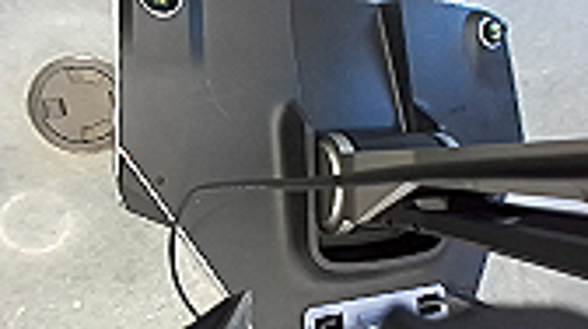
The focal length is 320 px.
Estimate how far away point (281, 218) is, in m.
0.398
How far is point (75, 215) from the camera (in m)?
0.640
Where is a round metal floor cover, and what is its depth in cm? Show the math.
Position in the image: (71, 89)
Edge pixels: (71, 57), (71, 148)
Apparent span = 148 - 57 = 91 px
True span ≈ 18.3 cm
Distance from the camera = focal length · true span / apparent span = 320 · 18.3 / 91 = 64.4 cm
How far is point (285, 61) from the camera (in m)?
0.435
